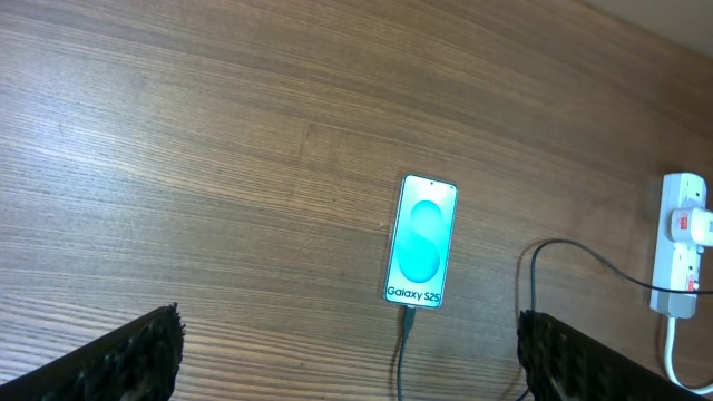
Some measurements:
(1) To find the phone in the image after spotting the power strip, should I look right or left?
Solution: Left.
(2) Splitting the image with a vertical line between the power strip and the phone, is the power strip in the right or left part?
Solution: Right.
